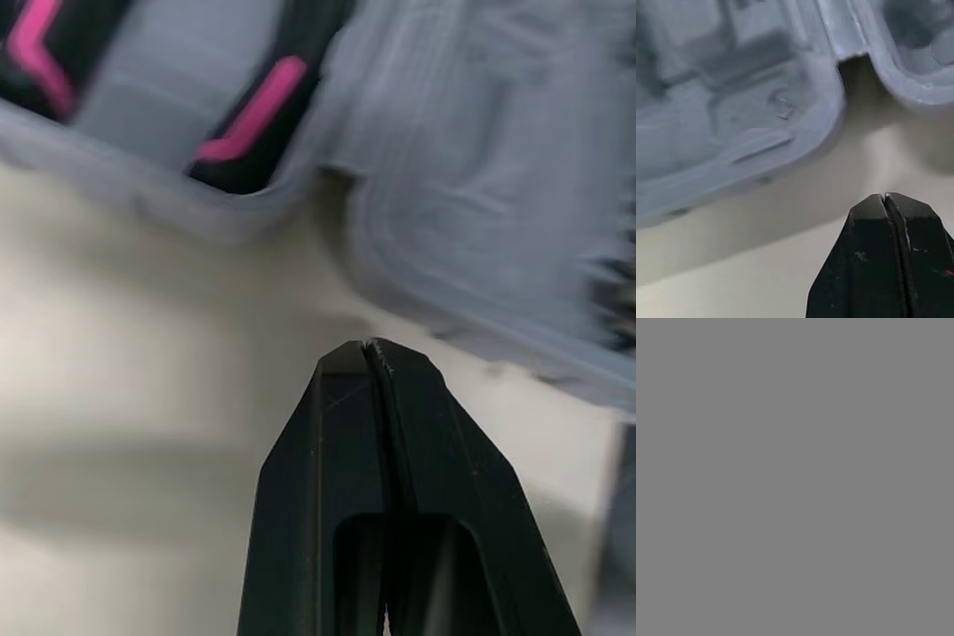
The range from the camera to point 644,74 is 4.6in.
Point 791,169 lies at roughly 3.6in from the camera.
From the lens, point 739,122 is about 4.2in away.
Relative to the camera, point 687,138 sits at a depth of 4.3in.
